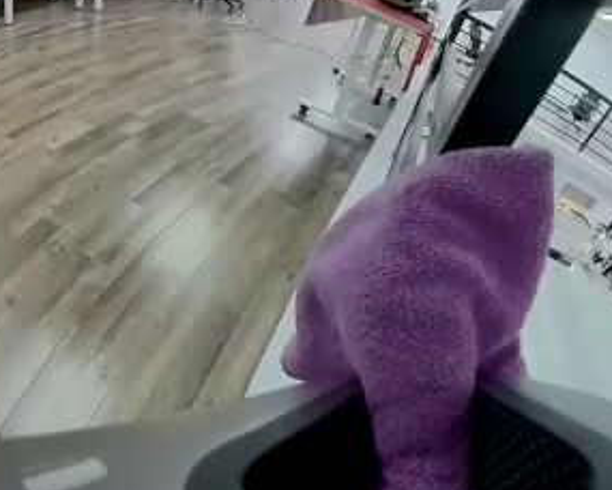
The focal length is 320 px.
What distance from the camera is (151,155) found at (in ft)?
4.716

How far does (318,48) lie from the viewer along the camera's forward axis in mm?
3311

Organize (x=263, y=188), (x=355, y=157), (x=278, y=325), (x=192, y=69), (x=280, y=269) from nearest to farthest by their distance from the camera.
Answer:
(x=278, y=325)
(x=280, y=269)
(x=263, y=188)
(x=355, y=157)
(x=192, y=69)

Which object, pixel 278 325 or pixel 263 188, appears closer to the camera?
pixel 278 325

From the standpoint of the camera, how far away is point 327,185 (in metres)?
1.547

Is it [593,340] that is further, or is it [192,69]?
[192,69]

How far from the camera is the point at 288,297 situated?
107.2 cm

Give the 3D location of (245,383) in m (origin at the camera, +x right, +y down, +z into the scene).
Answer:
(-0.167, 0.356, 0.857)

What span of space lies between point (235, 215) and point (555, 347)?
198.4 centimetres

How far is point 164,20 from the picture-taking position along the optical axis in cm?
286.3

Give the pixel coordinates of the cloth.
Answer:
(421,299)

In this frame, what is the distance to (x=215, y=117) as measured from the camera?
5.849ft

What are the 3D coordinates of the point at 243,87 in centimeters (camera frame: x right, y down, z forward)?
(-46.8, -104.9, 214.7)

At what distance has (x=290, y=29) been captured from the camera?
11.931 feet

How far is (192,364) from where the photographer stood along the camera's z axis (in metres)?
0.875

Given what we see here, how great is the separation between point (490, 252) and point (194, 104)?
6.716ft

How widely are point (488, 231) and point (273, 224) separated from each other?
1.232 metres

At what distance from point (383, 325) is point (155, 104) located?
2.032 metres
